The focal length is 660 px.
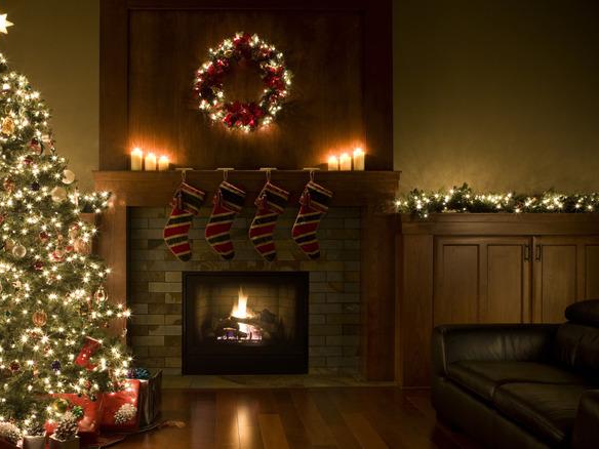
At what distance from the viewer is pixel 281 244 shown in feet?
18.2

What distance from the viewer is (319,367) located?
219 inches

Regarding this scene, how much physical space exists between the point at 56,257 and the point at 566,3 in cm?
477

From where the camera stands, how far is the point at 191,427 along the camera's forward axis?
13.1ft

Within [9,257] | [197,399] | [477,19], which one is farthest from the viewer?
[477,19]

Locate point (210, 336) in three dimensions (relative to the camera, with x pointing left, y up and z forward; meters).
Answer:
(0.74, -0.93, 5.43)

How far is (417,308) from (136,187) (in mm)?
2380

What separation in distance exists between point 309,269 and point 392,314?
792mm

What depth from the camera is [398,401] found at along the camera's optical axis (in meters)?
4.68

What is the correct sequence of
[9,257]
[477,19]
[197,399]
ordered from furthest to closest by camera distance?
1. [477,19]
2. [197,399]
3. [9,257]

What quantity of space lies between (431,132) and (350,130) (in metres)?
0.75

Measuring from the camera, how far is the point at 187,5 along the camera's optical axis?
5366 mm

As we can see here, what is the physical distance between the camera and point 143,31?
536 centimetres

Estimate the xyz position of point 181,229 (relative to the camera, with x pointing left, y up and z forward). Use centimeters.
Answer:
(93, -4, 514)

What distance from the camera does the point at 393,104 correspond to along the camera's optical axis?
5.65 metres

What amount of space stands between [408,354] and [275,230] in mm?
1493

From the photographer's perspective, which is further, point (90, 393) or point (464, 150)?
point (464, 150)

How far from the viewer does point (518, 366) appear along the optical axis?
3789 millimetres

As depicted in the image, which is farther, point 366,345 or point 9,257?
point 366,345

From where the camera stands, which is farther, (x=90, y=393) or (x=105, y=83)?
(x=105, y=83)

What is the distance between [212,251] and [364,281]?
50.6 inches

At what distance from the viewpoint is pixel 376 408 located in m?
4.48

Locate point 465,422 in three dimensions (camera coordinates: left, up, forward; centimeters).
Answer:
(-92, -110, 368)
